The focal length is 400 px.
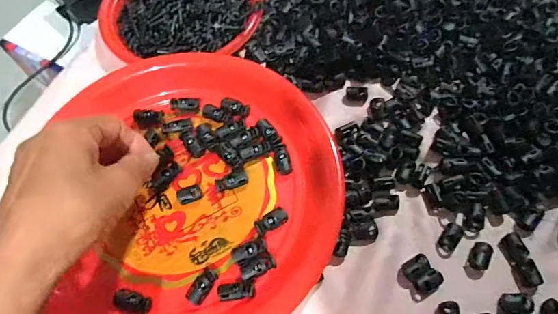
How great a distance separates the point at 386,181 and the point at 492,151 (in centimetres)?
9.2

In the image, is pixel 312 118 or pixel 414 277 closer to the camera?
pixel 414 277

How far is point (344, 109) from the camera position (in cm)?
36.8

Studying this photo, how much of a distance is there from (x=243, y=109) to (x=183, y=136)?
0.06 m

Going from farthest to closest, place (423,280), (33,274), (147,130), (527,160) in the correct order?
(147,130)
(527,160)
(423,280)
(33,274)

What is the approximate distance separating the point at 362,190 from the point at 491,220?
102 mm

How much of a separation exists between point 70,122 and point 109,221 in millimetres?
69

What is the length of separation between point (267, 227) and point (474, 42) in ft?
0.83

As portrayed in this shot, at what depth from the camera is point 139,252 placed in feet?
1.04

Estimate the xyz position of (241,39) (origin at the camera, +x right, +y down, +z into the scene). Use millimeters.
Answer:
(-36, -114, 391)

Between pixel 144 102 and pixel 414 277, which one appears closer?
pixel 414 277

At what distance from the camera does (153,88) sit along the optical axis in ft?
1.22

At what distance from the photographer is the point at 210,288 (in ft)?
0.98

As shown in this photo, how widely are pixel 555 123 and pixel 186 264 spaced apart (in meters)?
0.32

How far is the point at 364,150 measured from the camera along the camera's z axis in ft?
1.13

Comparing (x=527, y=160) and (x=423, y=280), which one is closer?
(x=423, y=280)

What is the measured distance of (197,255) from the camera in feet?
1.03

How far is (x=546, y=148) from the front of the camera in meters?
0.32

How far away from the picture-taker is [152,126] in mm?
360

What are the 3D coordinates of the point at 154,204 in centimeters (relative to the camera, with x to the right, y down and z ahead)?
(-10.4, 3.9, 33.4)

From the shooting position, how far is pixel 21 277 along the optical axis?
19.0cm

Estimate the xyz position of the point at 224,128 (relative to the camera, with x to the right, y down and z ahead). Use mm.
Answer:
(-48, -25, 356)

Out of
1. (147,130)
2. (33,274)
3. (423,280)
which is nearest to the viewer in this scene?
(33,274)
